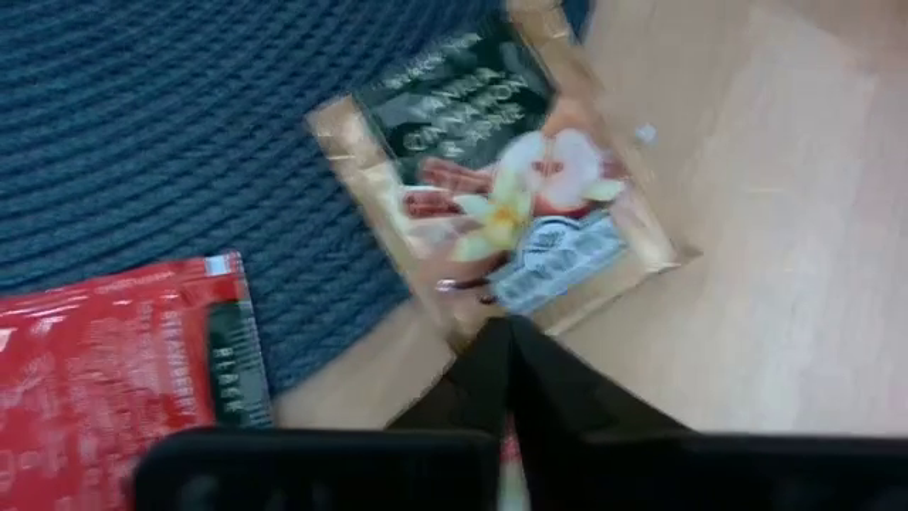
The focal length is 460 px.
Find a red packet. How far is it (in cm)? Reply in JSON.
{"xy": [131, 352], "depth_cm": 9.0}
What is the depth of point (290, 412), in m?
0.10
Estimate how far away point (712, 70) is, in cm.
12.6
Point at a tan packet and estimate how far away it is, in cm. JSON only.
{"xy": [490, 172], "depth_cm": 10.3}
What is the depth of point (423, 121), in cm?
10.4
